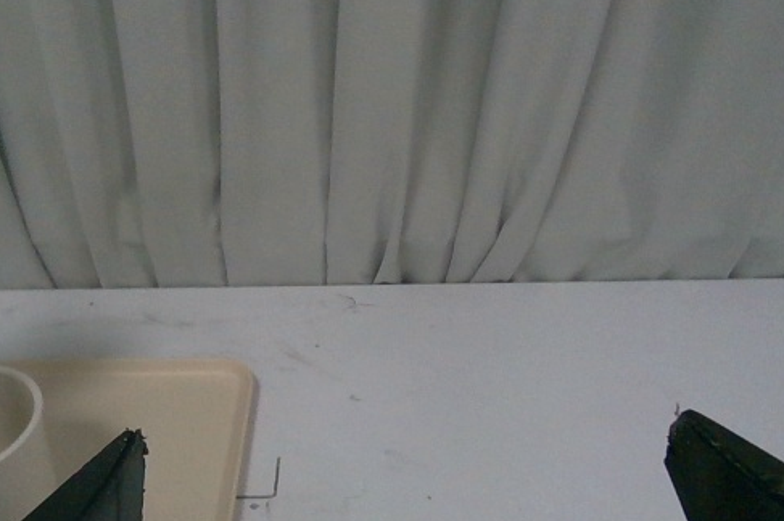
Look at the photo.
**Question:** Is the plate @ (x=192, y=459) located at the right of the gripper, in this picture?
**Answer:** No

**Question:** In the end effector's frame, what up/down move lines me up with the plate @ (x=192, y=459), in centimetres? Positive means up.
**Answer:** -26.0

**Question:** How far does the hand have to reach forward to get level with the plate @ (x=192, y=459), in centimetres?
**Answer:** 25.6

